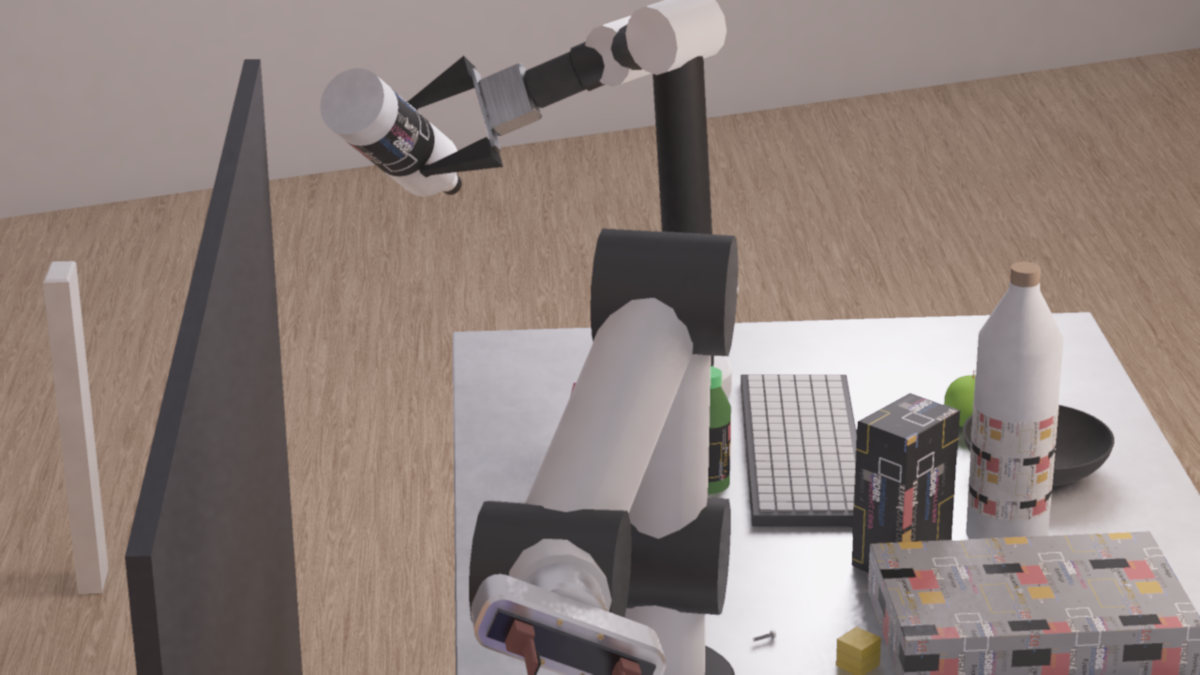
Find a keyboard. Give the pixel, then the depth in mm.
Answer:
[799,449], 2741 mm

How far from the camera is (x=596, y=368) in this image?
6.768 ft

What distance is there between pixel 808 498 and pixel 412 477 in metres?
1.58

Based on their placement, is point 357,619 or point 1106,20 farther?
point 1106,20

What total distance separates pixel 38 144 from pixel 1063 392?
291.9cm

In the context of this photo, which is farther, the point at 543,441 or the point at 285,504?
the point at 285,504

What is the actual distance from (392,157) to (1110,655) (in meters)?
1.19

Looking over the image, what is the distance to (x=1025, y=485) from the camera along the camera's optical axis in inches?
99.33

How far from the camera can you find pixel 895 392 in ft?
9.56

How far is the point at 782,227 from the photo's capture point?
513.9 cm

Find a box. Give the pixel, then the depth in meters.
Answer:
(904, 475), 2.443 meters

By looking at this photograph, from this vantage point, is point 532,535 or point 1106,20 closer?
point 532,535

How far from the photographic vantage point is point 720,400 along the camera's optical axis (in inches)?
104.18

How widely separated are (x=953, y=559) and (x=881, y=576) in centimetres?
8.2

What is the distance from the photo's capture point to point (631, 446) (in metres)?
2.03

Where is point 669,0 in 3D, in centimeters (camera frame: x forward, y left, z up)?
(273.0, -7.9, 38.2)

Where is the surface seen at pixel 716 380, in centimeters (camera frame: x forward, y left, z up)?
(263.8, -12.8, -4.7)

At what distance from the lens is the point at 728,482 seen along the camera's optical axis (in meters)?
2.69

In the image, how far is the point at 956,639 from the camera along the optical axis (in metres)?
2.30
